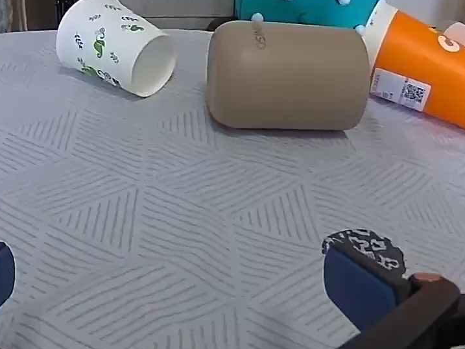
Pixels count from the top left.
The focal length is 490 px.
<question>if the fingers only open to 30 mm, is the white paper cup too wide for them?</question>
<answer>Yep</answer>
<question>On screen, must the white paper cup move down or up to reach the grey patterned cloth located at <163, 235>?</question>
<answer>Down</answer>
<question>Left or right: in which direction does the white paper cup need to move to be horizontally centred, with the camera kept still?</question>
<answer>Right</answer>
